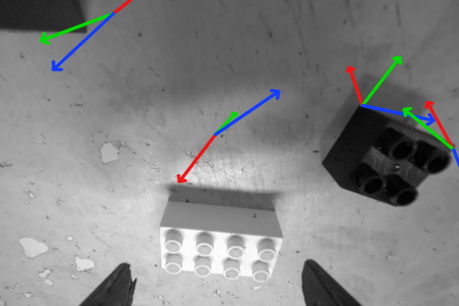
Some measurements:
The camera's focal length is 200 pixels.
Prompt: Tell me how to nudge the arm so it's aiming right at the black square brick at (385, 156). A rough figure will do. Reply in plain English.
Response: About 69 millimetres right and 50 millimetres up.

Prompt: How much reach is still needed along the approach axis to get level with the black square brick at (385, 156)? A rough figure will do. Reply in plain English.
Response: Roughly 11 millimetres.

